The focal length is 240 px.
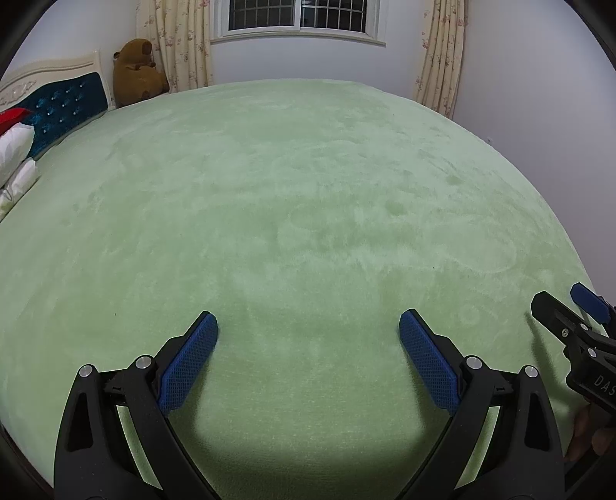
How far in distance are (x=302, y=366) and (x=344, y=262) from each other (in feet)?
0.262

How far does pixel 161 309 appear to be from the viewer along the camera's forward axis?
0.128 m

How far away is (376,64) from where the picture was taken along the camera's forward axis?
150.5 cm

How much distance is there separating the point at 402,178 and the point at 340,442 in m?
0.280

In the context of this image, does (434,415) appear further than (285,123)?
No

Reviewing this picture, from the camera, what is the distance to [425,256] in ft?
0.566

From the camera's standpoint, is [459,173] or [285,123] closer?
[459,173]

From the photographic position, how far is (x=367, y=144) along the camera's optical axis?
0.352 m

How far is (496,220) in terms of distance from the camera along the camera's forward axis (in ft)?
0.718

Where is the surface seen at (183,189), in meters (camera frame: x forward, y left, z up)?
(0.234, 0.135, 0.069)

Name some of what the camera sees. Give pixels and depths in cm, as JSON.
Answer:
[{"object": "green bedspread", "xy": [293, 200], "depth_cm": 22.0}]

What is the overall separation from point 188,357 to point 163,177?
0.853 feet

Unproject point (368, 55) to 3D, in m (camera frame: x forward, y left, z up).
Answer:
(1.454, -0.528, 1.658)

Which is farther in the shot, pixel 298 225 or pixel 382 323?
pixel 298 225

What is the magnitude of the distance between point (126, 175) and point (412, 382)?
1.364 feet

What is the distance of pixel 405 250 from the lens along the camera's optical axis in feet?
0.579

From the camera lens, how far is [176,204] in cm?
21.2

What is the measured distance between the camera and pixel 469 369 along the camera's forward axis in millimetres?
64
